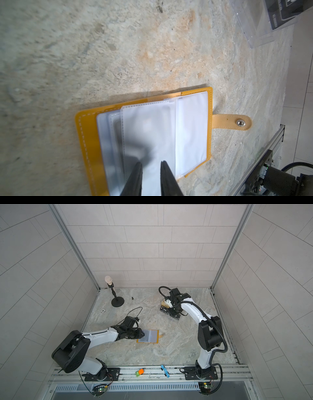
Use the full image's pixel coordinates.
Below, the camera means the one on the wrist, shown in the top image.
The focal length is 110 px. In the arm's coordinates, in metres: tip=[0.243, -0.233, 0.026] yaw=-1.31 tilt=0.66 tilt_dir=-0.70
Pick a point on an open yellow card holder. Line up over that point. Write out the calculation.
Open yellow card holder: at (84, 135)
Spot straight below the gripper: (145, 158)
Offset right in the picture ≈ -0.048 m
Offset up in the picture ≈ 0.032 m
Picture right, in the arm's axes = (cos(yaw), sin(yaw)) = (cos(-1.31), sin(-1.31)) = (0.258, -0.966)
Picture up, in the arm's axes = (-sin(yaw), cos(yaw)) = (0.966, 0.258)
Move = offset right · picture right + offset up · picture up = -0.048 · (0.258, -0.966) + 0.032 · (0.966, 0.258) = (0.019, 0.055) m
New position = tip + move = (0.243, -0.233) + (0.019, 0.055) = (0.262, -0.178) m
Length of the move = √(0.019² + 0.055²) = 0.058 m
Lined up before the move (within 0.02 m)? 0.058 ≥ 0.02, so no
